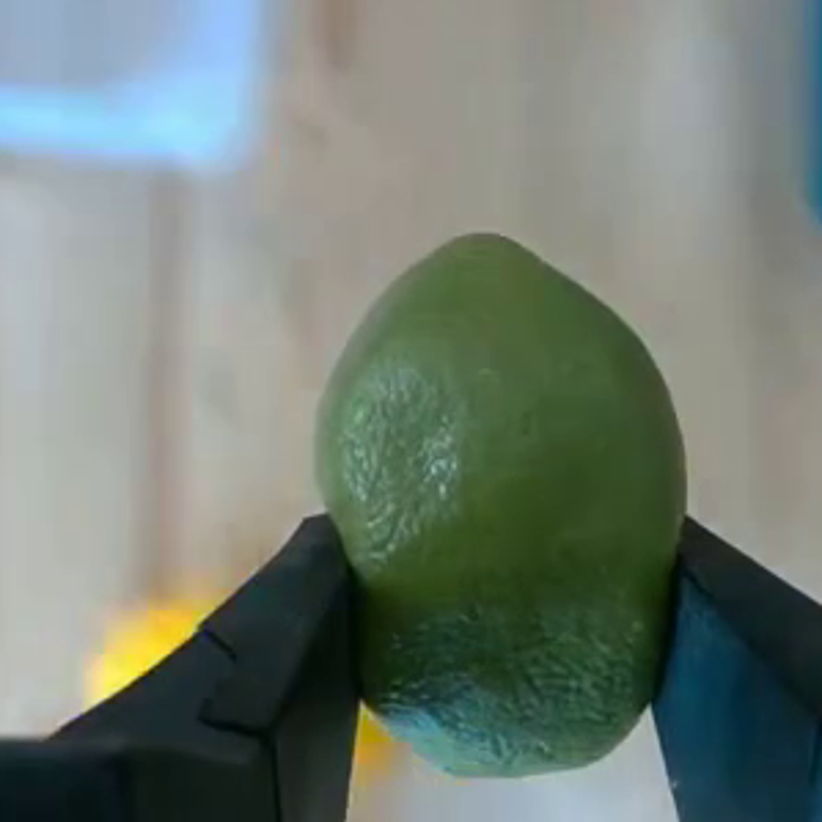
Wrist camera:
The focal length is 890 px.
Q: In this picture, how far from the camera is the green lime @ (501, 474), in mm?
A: 84 millimeters
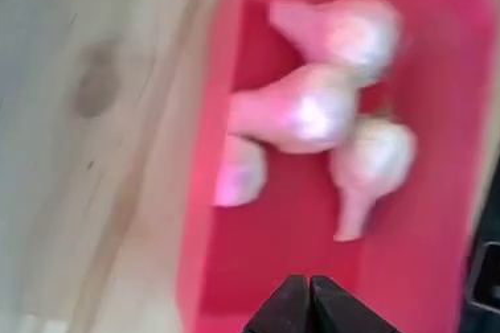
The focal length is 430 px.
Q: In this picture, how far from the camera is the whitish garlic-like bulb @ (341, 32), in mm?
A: 195 millimeters
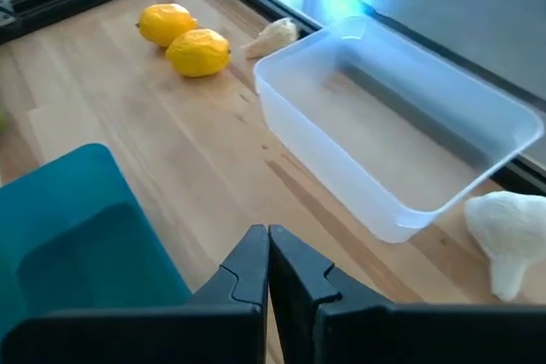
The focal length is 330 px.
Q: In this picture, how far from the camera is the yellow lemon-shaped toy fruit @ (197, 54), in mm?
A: 352 millimeters
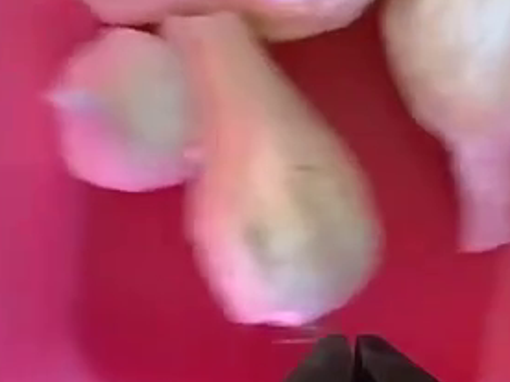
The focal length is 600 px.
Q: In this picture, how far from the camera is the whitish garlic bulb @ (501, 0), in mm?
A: 115 millimeters
